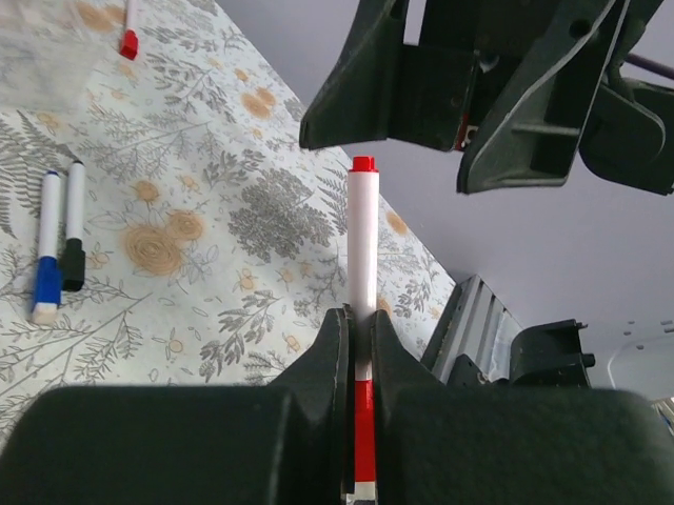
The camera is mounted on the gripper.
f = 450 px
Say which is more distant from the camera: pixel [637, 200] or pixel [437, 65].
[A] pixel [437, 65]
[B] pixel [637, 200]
B
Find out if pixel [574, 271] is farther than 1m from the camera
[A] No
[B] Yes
A
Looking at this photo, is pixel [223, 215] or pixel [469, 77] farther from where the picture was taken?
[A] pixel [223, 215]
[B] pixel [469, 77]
A
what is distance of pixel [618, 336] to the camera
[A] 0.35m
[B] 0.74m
A
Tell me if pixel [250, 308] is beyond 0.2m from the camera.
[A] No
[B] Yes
B
